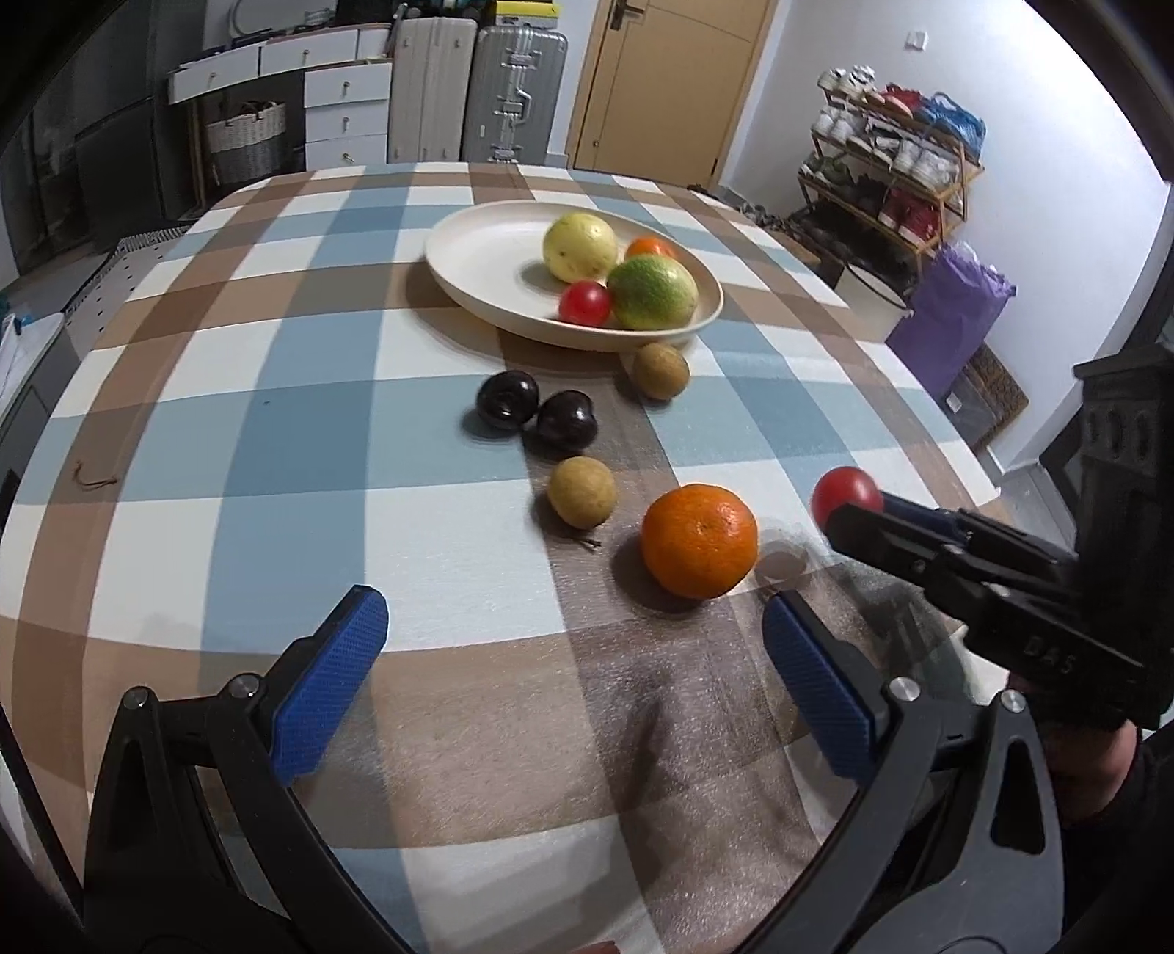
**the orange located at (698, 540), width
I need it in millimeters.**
around 41 millimeters

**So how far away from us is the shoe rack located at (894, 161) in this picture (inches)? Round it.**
around 37 inches

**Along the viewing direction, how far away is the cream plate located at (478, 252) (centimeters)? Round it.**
around 29 centimeters

